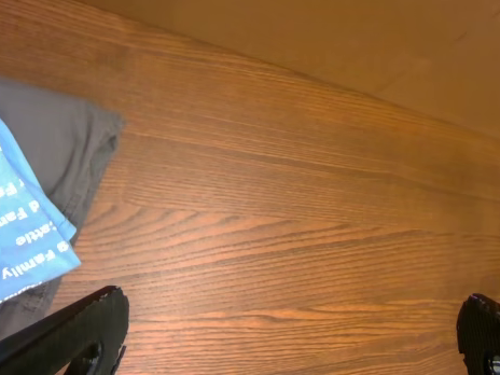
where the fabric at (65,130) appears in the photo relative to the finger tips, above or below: above
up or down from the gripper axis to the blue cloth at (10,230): down
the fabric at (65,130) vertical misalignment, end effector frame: down: 2 centimeters
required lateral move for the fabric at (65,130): left
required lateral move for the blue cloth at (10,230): left
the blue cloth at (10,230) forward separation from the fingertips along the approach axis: 15 centimeters
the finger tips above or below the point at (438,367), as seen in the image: above
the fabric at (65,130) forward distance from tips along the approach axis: 23 centimeters
